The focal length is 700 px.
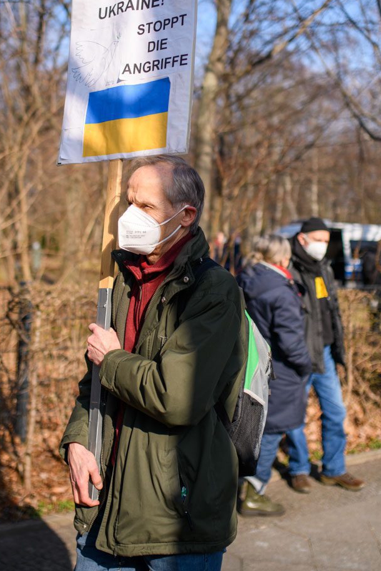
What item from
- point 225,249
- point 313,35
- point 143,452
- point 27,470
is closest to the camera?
point 143,452

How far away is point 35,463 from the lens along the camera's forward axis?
520 cm

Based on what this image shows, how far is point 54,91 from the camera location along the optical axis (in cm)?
960

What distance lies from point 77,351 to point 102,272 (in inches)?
112

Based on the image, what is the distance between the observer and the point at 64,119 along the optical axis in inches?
109

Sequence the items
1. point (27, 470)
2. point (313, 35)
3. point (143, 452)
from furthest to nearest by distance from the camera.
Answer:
point (313, 35)
point (27, 470)
point (143, 452)

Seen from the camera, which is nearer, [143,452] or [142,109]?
[143,452]

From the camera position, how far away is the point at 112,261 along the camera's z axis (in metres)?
2.48

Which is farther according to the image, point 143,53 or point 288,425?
point 288,425

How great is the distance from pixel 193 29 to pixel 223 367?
47.4 inches

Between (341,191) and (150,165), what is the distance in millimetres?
37064

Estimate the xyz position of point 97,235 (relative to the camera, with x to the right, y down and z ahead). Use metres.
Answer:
(-1.32, -0.71, 9.93)

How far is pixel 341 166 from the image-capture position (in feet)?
104

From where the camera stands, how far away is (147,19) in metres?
2.56

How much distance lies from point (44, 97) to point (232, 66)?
11.2ft

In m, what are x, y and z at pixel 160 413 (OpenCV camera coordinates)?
(-0.09, 0.37, 2.02)

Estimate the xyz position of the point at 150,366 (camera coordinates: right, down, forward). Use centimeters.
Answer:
(-12, 24, 207)

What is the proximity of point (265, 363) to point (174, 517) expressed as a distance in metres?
0.66

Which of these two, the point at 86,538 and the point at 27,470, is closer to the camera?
the point at 86,538

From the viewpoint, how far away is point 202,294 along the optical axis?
2.12 m

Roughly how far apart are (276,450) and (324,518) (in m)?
0.55

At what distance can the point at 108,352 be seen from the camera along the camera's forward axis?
218 cm

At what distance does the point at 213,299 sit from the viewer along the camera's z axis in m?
2.11
